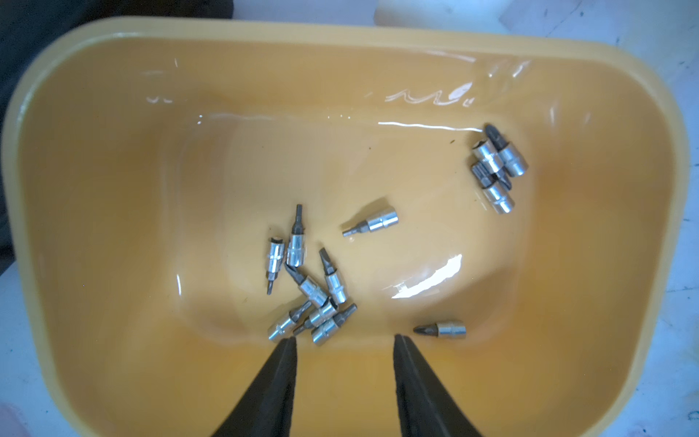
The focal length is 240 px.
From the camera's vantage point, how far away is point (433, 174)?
0.493 ft

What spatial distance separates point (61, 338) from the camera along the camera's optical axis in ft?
0.31

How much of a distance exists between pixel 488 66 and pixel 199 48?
0.10 m

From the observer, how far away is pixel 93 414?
100mm

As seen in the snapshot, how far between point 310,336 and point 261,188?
9.4 cm

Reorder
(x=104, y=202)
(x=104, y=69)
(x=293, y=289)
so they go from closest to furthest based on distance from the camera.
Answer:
(x=104, y=69)
(x=104, y=202)
(x=293, y=289)

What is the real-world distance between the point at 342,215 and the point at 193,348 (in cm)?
11.8

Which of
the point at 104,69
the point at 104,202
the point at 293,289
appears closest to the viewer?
the point at 104,69

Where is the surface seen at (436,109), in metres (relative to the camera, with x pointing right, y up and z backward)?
(0.048, 0.056, -0.135)

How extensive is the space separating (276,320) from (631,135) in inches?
7.68

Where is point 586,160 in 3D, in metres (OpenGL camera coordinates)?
(0.114, 0.026, -0.120)

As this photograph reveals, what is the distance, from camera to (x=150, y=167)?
0.426ft

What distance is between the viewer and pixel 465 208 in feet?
0.51

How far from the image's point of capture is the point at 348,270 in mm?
158

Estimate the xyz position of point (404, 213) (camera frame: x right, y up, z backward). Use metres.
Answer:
(0.034, 0.003, -0.154)

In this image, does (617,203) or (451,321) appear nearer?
(617,203)

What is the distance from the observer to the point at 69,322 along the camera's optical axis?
0.317 feet

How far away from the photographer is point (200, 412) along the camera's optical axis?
0.12 metres

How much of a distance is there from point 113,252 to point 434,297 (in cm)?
17.8

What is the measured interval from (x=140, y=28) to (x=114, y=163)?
64mm

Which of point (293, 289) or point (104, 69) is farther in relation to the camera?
point (293, 289)

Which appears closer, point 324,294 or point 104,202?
point 104,202

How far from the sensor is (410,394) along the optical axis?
0.249 ft
